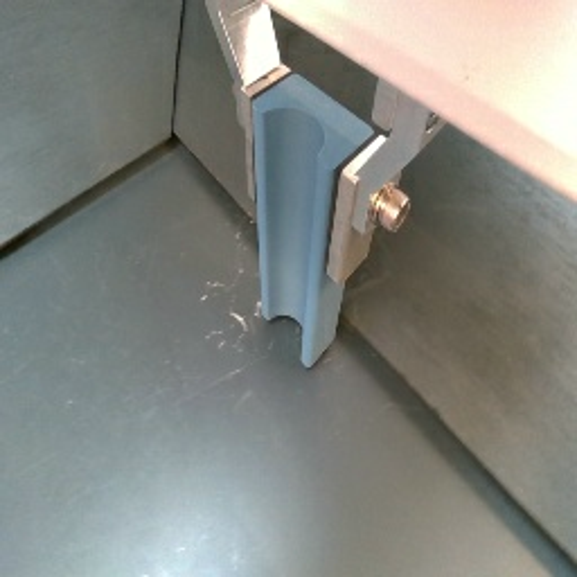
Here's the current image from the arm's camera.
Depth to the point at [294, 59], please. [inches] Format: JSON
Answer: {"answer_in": 8.6}
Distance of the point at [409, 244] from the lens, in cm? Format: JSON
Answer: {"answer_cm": 18.0}
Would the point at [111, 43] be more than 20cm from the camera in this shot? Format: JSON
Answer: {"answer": true}
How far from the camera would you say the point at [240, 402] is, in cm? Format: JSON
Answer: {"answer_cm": 18.5}
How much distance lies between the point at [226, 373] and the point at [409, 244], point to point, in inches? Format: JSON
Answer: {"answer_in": 4.3}
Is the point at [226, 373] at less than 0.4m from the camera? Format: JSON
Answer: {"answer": true}
